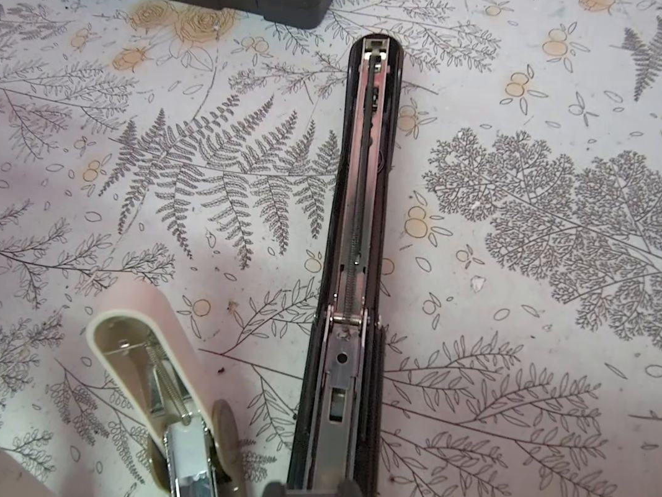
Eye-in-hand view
For pixel [229, 255] versus the long black stapler @ [360, 217], closer to the camera is the long black stapler @ [360, 217].
The extra depth of pixel [64, 85] over pixel [477, 482] is 0.109 metres.
Measured from the camera, pixel [623, 111] sits behind pixel [10, 421] by 0.045 metres.
From pixel [259, 297] to the long black stapler @ [360, 217] it is 0.060 metres.
Pixel [259, 297] appears at a camera distance of 0.194 metres.
Pixel [495, 298] sits 0.186 metres from the camera.
